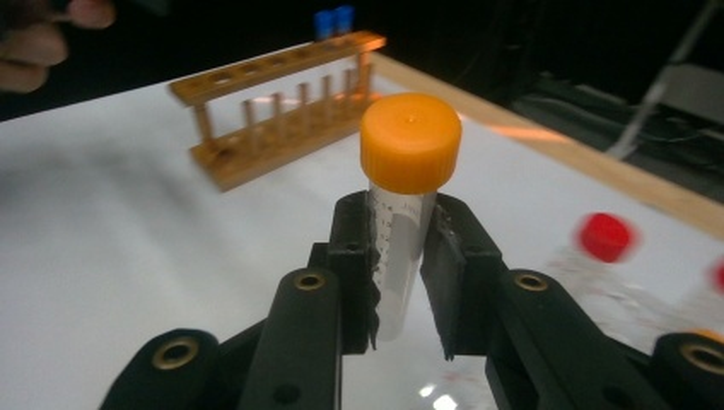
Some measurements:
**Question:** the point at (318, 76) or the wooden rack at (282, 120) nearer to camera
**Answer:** wooden rack at (282, 120)

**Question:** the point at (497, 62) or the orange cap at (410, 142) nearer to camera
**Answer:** orange cap at (410, 142)

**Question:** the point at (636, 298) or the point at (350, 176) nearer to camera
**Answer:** point at (636, 298)

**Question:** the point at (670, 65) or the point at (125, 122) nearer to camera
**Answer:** point at (125, 122)

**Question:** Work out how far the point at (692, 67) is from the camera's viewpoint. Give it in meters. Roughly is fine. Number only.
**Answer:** 1.27

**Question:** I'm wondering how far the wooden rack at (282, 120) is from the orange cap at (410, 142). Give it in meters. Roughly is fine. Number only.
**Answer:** 0.32

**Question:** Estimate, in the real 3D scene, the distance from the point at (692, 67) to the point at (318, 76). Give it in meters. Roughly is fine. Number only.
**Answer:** 1.44

